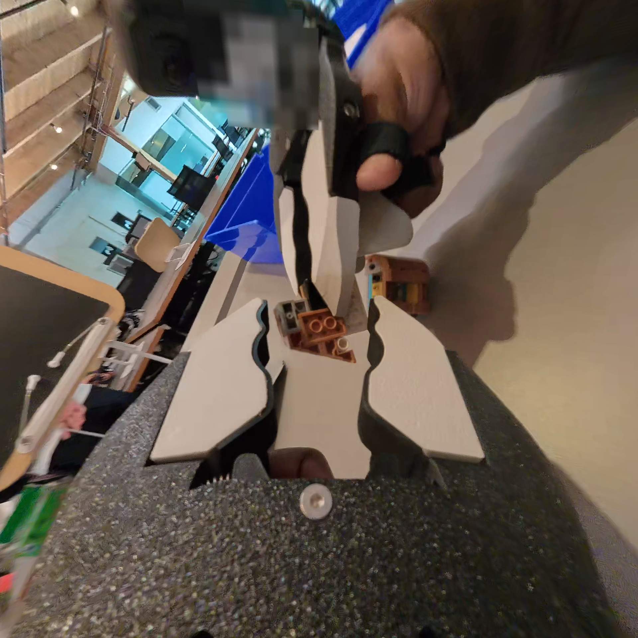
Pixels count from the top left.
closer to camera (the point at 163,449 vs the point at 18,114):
The point at 163,449
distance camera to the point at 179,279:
1.717 meters
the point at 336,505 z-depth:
0.049 meters
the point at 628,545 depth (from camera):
0.103 meters
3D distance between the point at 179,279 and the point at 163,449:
1.887 meters
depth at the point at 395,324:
0.105 meters
